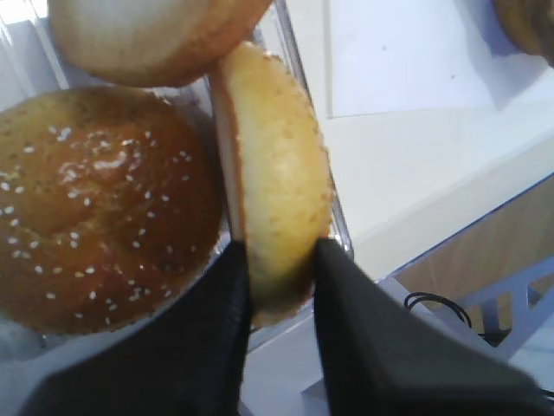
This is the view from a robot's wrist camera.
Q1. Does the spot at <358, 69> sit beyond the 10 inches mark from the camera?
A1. No.

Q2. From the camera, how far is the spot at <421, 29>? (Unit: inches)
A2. 9.3 inches.

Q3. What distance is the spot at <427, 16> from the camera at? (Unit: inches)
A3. 9.3 inches.

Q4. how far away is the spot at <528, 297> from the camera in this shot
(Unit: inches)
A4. 21.4 inches.

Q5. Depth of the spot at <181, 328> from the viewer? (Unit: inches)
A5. 2.9 inches.

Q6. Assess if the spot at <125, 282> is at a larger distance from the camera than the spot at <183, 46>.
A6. Yes.

